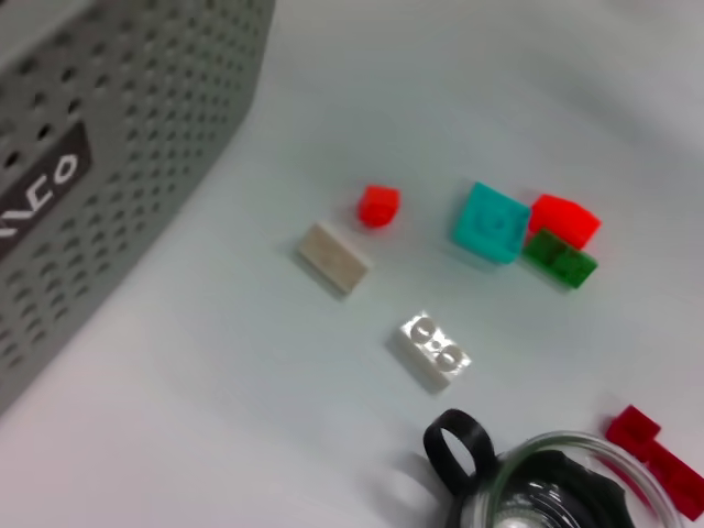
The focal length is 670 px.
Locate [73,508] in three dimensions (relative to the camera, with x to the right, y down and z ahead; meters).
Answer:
(-0.093, 0.082, 0.232)

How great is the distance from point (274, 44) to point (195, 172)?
0.393 feet

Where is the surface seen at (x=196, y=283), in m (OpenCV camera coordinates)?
(-0.063, 0.006, 0.282)

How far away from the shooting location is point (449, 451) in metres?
0.260

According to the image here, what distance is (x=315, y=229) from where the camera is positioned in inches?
11.63

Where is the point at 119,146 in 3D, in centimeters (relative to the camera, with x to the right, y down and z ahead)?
(-6.5, -3.5, 19.6)

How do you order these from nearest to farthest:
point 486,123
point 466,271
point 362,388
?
1. point 362,388
2. point 466,271
3. point 486,123

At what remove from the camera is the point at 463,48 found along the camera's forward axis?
396mm

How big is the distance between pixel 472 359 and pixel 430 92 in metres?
0.157

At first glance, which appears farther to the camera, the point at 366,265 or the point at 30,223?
the point at 366,265

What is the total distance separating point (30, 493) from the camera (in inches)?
9.08

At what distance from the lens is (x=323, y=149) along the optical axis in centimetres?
33.4

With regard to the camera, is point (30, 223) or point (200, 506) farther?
point (200, 506)

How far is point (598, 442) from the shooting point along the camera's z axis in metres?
0.263

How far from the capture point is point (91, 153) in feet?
0.596

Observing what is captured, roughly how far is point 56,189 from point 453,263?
0.193 metres

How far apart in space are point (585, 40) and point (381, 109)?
0.532ft

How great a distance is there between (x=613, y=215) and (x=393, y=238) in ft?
0.421

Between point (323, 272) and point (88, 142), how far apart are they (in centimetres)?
13.5

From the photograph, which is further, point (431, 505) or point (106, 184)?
point (431, 505)

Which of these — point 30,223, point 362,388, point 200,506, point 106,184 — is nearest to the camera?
point 30,223

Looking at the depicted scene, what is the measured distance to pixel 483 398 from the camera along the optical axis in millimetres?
289

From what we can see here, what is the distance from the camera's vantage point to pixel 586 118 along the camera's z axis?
1.288 feet
